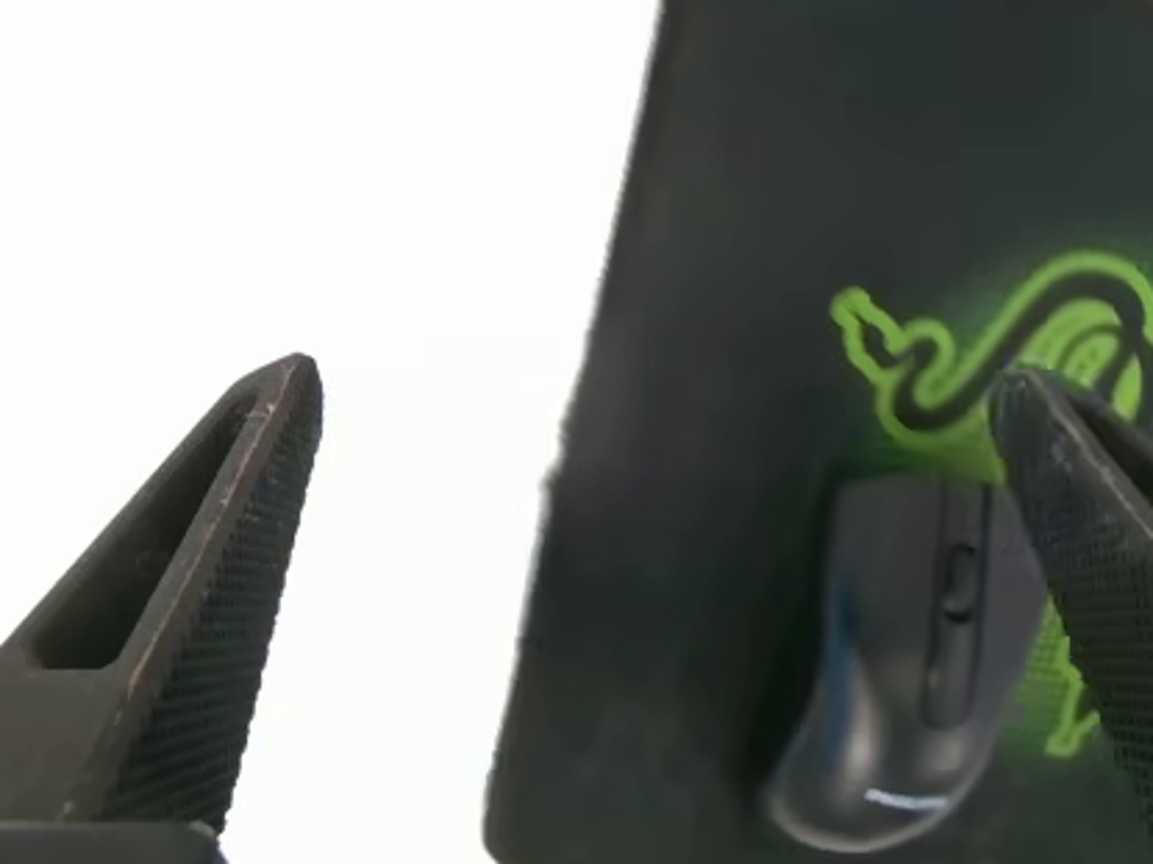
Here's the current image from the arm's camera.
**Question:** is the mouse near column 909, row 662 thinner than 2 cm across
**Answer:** No.

